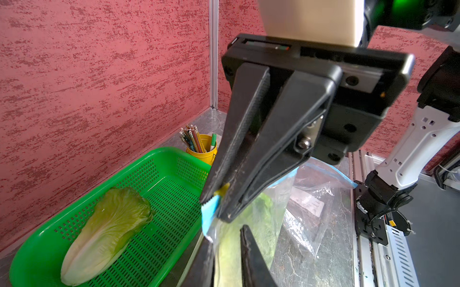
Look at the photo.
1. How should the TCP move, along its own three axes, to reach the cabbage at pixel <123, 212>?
In the gripper's frame, the offset from the fingertips to the cabbage at pixel <123, 212> is 22.9 centimeters to the left, 20.0 centimeters down and 18.8 centimeters forward.
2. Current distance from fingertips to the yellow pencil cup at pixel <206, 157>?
The yellow pencil cup at pixel <206, 157> is 40.4 centimeters away.
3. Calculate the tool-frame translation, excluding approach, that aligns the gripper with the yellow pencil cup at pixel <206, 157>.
To center the yellow pencil cup at pixel <206, 157> on the tool axis, the gripper moves 6.5 centimeters to the left and 17.2 centimeters down.
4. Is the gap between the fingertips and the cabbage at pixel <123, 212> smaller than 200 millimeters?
no
